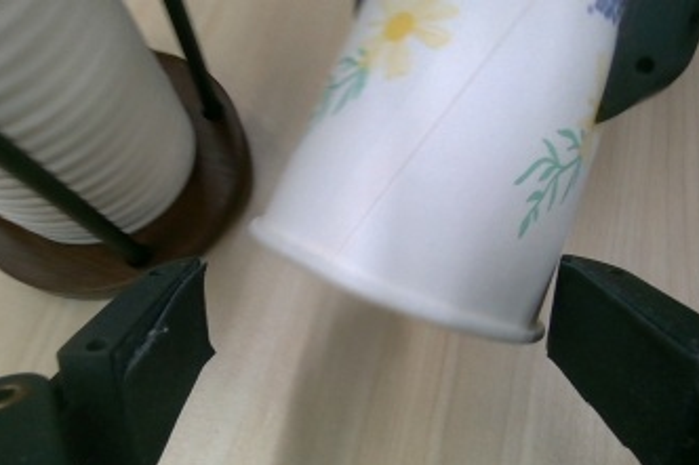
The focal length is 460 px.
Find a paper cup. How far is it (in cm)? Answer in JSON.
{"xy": [424, 205], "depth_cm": 7.4}
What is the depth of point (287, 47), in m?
0.208
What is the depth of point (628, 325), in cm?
6.3
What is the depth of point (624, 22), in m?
0.079
